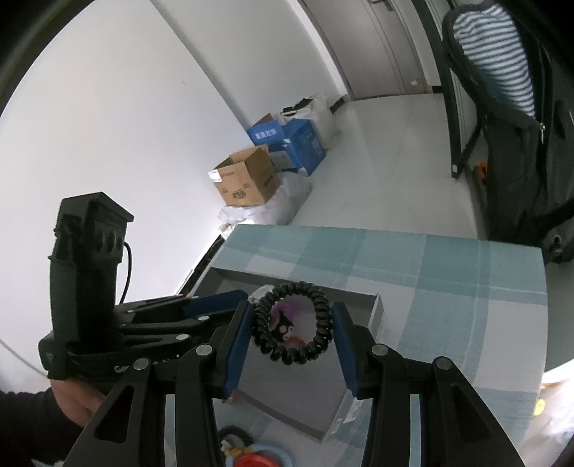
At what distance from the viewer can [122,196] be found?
0.74m

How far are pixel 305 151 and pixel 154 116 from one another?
82.8 cm

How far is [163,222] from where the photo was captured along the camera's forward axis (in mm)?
905

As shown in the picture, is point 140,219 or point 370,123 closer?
point 140,219

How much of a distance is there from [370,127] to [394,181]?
0.71 m

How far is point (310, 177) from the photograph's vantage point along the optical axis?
1.20m

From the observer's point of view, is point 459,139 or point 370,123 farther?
point 370,123

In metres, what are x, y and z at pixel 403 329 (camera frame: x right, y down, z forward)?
(0.092, 0.066, 0.159)

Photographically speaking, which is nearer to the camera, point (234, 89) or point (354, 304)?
point (354, 304)

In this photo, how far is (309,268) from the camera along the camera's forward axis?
25.2 cm

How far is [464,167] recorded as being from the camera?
703mm

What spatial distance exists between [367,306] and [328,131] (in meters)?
1.39

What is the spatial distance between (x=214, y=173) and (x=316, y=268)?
2.904 feet

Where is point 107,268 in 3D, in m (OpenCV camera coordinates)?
(-0.134, 0.014, 0.118)

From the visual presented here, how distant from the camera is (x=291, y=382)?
0.17 meters

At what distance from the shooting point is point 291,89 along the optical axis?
1.36m

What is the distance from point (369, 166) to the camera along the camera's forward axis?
103.6 centimetres

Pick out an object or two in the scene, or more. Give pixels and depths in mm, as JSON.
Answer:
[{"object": "black coil", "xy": [292, 323], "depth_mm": 184}, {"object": "grey tray", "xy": [377, 312], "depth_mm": 125}]
